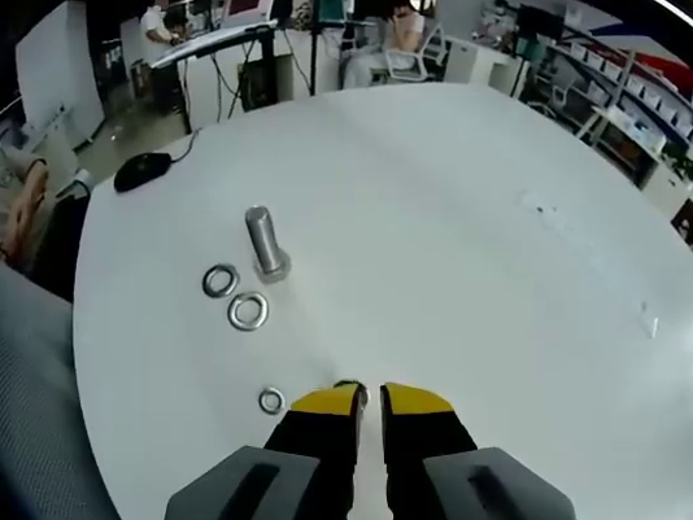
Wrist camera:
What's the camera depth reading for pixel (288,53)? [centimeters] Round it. Approximately 156 centimetres
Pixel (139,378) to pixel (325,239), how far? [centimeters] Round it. Approximately 22 centimetres
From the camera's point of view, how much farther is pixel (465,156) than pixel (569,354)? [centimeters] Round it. Approximately 19 centimetres
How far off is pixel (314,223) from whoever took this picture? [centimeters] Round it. Approximately 28 centimetres
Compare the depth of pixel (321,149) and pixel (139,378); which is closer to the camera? Pixel (139,378)
